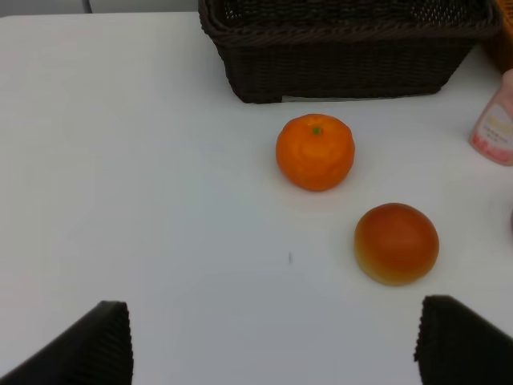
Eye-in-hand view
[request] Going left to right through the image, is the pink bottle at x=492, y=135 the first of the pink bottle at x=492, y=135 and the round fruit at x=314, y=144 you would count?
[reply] no
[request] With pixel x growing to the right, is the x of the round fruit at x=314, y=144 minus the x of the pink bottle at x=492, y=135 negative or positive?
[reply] negative
